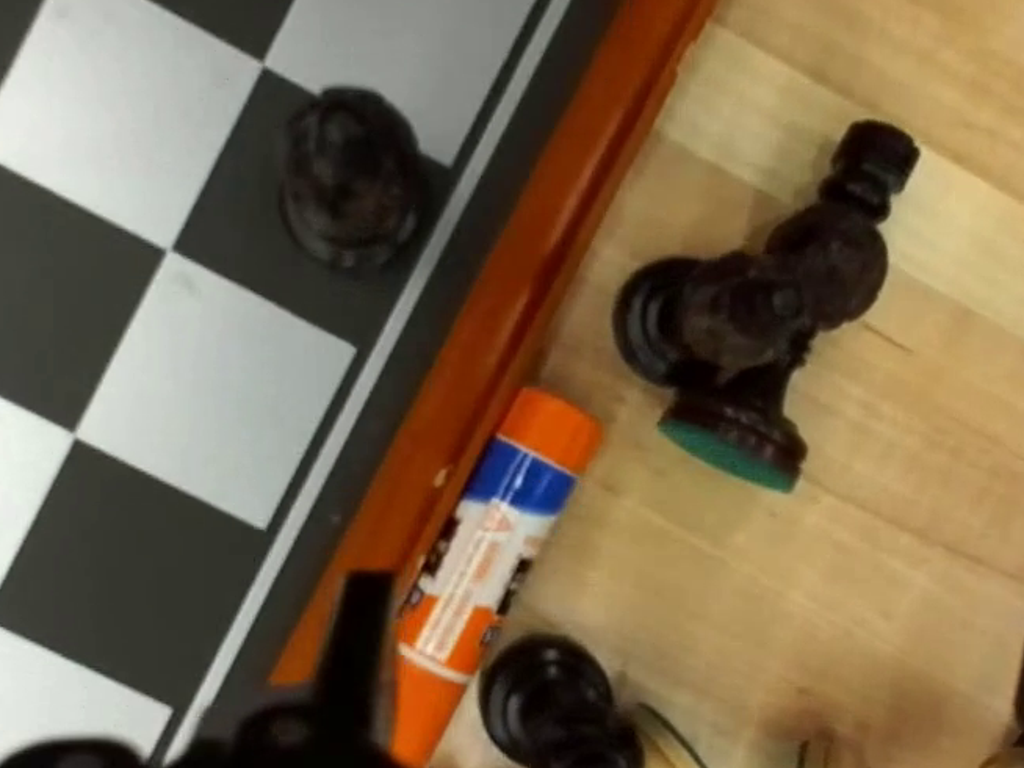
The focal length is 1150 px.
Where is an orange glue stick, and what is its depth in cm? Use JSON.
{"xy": [489, 546], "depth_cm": 23.1}
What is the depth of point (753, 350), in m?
0.200
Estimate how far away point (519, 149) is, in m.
0.225
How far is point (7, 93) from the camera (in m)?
0.212
